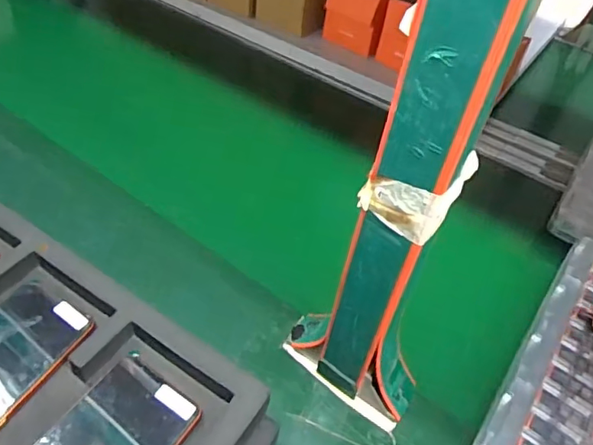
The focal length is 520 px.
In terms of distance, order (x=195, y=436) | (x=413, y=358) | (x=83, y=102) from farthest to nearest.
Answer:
(x=83, y=102) → (x=413, y=358) → (x=195, y=436)

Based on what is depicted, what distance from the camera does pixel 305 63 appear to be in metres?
0.914

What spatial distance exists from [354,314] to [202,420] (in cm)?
13.6

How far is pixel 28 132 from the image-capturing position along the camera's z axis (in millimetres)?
727

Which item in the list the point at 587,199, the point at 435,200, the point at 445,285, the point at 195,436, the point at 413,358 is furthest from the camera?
the point at 587,199

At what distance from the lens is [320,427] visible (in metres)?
0.463

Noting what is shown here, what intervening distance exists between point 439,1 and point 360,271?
0.196m

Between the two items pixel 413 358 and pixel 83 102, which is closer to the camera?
pixel 413 358

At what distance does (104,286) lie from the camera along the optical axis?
424 millimetres

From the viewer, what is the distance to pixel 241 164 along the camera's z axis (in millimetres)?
1239

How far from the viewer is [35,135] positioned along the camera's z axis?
727 millimetres

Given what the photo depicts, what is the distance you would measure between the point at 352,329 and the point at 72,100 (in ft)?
3.096

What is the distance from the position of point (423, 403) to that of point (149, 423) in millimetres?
246

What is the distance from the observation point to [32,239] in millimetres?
451

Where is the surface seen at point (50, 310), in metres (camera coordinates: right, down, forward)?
(-0.203, 0.071, 0.421)

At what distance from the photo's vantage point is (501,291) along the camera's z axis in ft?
1.971

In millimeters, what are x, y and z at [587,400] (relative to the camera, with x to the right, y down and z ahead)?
(247, 150, 465)

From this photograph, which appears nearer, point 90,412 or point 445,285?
point 90,412

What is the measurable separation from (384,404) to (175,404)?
18.4 cm

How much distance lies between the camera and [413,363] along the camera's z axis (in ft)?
1.668

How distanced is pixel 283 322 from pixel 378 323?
0.495 ft

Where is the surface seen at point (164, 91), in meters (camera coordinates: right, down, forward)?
(-0.316, -0.313, 1.202)

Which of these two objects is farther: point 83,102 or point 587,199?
point 83,102
